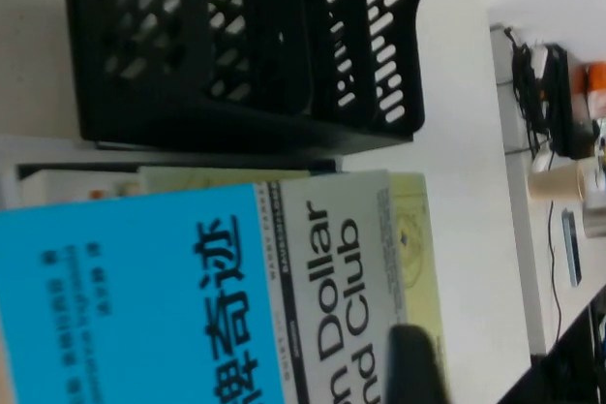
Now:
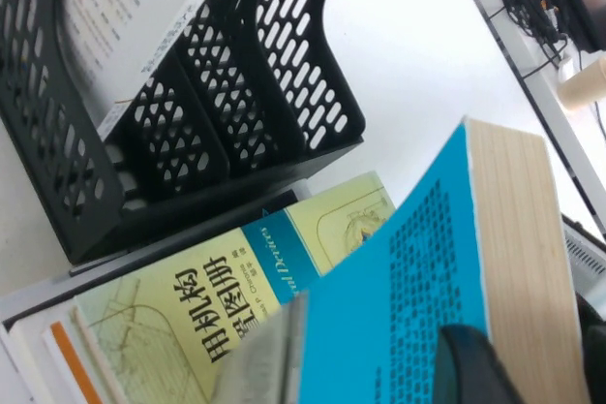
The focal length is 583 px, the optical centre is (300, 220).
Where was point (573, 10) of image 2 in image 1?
[560, 111]
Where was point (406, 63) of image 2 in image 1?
[432, 90]
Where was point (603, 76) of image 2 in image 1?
[576, 182]
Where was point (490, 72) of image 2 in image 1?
[488, 134]
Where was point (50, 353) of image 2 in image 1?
hidden
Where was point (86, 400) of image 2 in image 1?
hidden
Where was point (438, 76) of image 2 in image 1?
[452, 116]
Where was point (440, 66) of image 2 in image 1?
[456, 108]
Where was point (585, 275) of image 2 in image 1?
out of view
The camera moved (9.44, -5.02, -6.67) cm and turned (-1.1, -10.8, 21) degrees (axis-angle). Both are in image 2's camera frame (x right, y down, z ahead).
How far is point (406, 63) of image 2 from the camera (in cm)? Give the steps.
Same point in image 1: (432, 90)
Lens distortion: small
Without the rotation = (432, 90) rotated by (1.1, 10.8, -21) degrees = (490, 9)
Disparity in x = 490 - 406 = 84 px
Pixels from centre = 490 - 300 = 190 px
Depth = (focal length × move right - pixels from centre × move ahead) / disparity = (583 × 9.44 - 190 × (-6.67)) / 84 = (5503.52 - (-1267.3)) / 84 = 6770.82 / 84 = 80.6 cm
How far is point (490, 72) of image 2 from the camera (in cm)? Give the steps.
Same point in image 1: (488, 134)
Lens distortion: small
Without the rotation = (488, 134) rotated by (1.1, 10.8, -21) degrees = (566, 28)
Disparity in x = 566 - 490 = 76 px
Pixels from centre = 566 - 300 = 266 px
Depth = (focal length × move right - pixels from centre × move ahead) / disparity = (583 × 9.44 - 266 × (-6.67)) / 76 = (5503.52 - (-1774.22)) / 76 = 7277.74 / 76 = 95.8 cm
